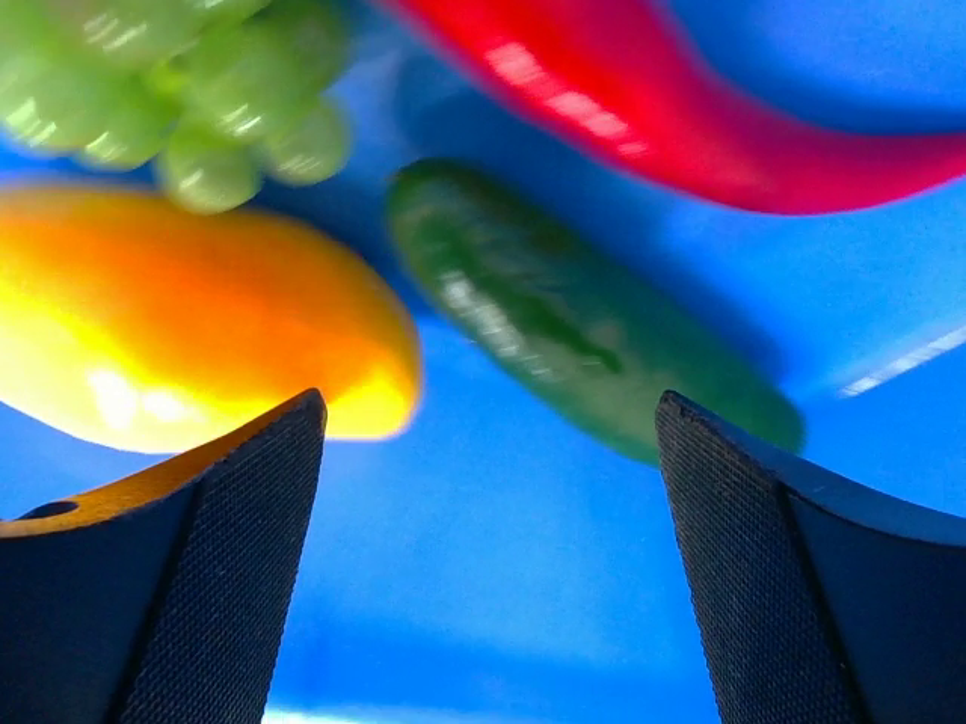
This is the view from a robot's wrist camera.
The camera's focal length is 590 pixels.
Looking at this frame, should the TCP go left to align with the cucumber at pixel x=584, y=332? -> Nope.
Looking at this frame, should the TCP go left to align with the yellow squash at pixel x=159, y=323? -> Yep.
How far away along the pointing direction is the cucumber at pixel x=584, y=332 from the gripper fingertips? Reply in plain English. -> The cucumber at pixel x=584, y=332 lies ahead of the gripper tips, along the gripper axis, by 0.5 inches.
